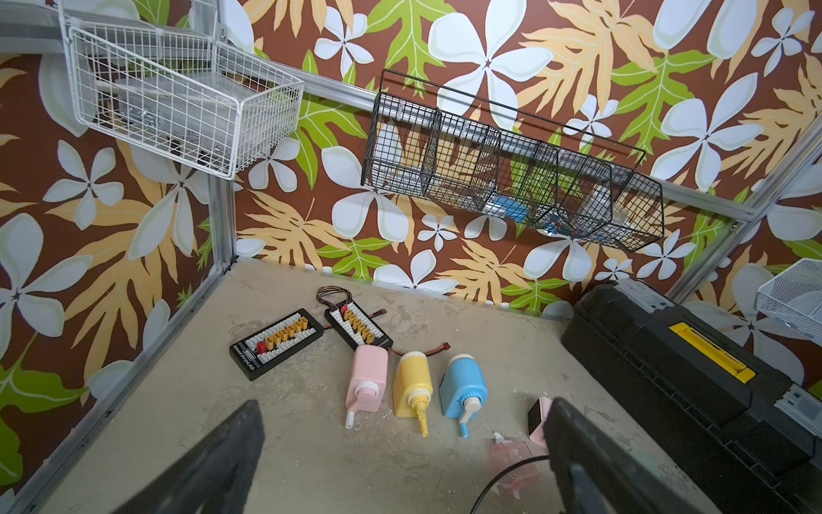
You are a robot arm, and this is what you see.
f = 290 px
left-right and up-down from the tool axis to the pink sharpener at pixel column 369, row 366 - 2 inches left, then 10 inches down
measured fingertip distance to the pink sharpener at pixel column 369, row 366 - 15 inches
